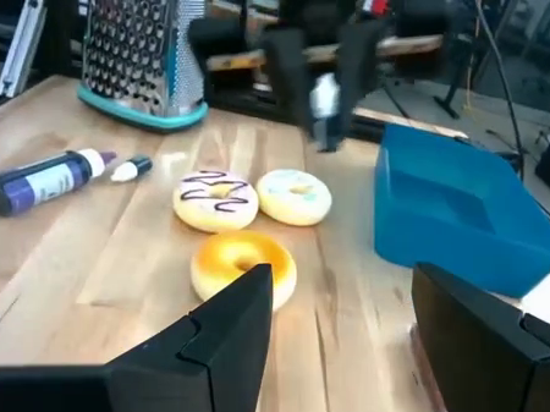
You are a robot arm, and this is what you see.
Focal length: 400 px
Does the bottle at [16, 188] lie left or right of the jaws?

Relative to the end effector, the bottle at [16, 188] falls on the left.

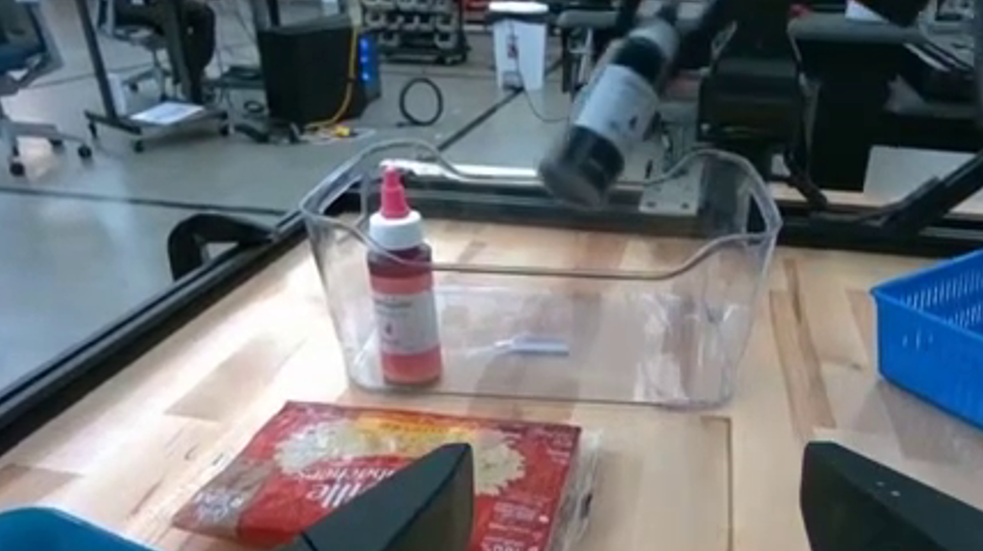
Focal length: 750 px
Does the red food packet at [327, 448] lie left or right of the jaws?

Relative to the end effector, the red food packet at [327, 448] falls on the left.

